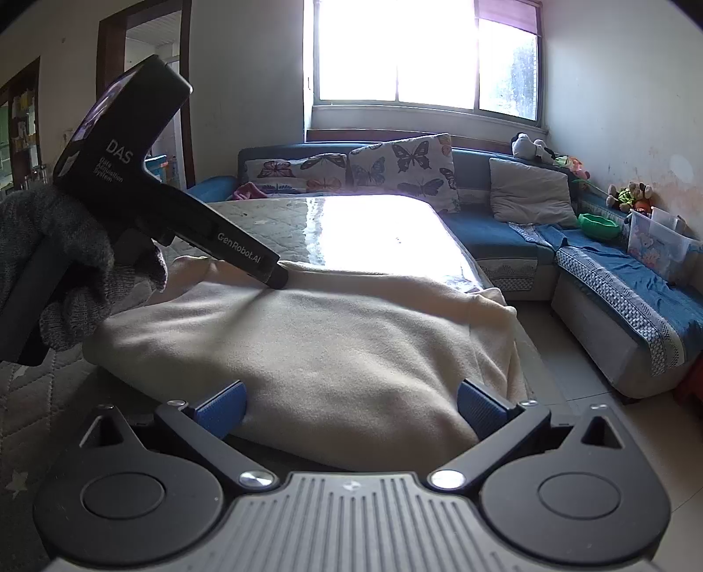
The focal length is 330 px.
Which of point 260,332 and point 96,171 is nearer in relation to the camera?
point 96,171

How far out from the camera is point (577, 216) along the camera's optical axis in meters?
1.69

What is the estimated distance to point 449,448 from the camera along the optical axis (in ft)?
0.39

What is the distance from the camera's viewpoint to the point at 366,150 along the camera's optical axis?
168.8 centimetres

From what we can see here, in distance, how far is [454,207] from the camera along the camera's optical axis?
1.74 m

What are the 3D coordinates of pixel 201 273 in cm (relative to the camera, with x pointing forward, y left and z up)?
(24.6, 12.2, 2.7)

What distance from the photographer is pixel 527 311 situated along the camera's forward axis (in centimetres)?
145.2

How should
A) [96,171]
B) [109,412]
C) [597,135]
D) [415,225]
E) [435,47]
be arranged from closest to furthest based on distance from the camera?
1. [109,412]
2. [96,171]
3. [415,225]
4. [597,135]
5. [435,47]

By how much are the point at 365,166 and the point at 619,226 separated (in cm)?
151.5

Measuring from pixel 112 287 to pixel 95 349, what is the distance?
0.154ft

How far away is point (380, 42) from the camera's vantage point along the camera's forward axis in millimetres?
2033

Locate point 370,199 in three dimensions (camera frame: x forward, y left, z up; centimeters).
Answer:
(56.7, -3.5, 19.2)

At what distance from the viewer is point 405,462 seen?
11.9 cm

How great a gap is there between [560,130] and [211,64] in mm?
2703

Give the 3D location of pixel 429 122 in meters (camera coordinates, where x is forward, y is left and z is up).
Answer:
(2.274, -0.625, 1.477)

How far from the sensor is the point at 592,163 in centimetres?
172.5

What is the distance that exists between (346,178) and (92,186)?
1768 millimetres

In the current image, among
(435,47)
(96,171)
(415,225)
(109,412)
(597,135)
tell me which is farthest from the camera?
(435,47)

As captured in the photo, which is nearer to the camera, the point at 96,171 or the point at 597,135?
the point at 96,171

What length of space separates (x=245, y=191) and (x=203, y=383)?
158.8 centimetres

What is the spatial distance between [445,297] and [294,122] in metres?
1.98

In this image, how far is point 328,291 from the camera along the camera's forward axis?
9.14 inches

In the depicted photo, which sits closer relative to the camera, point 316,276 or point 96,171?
point 96,171
